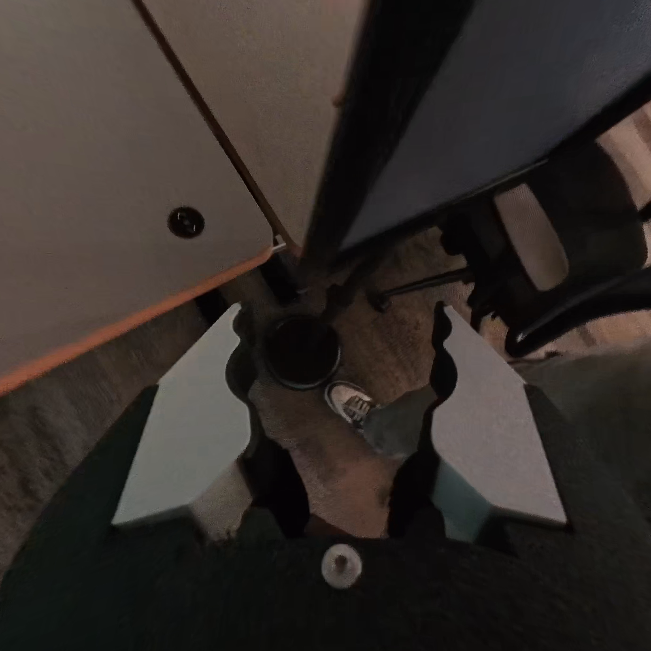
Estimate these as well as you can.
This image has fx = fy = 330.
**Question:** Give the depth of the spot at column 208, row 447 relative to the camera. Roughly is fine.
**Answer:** Approximately 0.07 m

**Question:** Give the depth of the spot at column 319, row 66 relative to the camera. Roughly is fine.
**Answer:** Approximately 0.47 m

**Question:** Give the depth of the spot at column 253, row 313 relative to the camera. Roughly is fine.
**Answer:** Approximately 1.06 m

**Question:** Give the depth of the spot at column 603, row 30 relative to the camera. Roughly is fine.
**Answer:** Approximately 0.11 m

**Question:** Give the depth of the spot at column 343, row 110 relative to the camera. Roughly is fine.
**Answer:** Approximately 0.08 m

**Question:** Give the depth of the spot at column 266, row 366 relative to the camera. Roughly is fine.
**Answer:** Approximately 1.03 m

